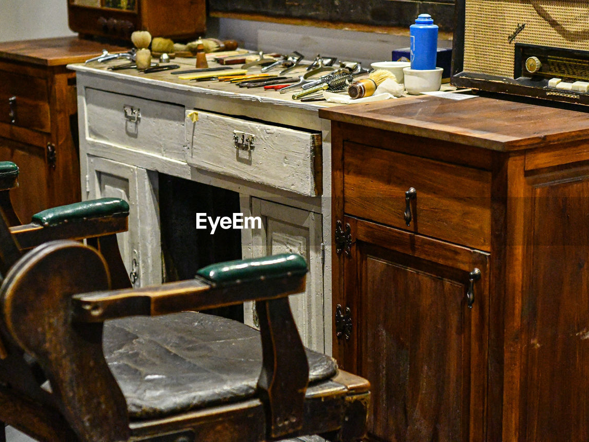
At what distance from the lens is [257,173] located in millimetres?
2522

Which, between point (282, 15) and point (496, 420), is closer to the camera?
point (496, 420)

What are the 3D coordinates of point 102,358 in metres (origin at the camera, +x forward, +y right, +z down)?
(1.38, -0.30, 0.21)

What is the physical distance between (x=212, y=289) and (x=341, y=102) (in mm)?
1039

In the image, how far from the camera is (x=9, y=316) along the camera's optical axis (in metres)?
1.29

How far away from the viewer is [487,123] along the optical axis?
77.5 inches

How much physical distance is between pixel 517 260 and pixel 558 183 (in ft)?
0.64

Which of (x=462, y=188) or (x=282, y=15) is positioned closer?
(x=462, y=188)

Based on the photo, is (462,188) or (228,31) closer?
(462,188)

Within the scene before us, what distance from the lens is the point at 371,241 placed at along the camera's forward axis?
2.20 m

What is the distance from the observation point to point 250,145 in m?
2.52

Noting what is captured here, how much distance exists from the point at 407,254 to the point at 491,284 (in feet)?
0.87

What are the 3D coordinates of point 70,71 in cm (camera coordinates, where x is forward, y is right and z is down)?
(328, -83, -55)

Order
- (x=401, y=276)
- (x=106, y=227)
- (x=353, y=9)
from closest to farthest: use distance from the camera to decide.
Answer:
(x=106, y=227) < (x=401, y=276) < (x=353, y=9)

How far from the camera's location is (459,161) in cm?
193

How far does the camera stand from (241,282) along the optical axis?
1.41 meters

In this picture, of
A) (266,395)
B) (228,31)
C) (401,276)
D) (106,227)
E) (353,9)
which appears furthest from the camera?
(228,31)

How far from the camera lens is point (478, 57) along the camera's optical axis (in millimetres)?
2252

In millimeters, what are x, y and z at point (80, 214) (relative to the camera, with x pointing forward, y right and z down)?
(1753, -424, -12)

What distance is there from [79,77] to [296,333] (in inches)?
77.8

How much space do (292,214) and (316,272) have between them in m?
0.18

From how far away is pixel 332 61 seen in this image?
2.95 m

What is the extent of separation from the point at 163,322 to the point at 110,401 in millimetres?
424
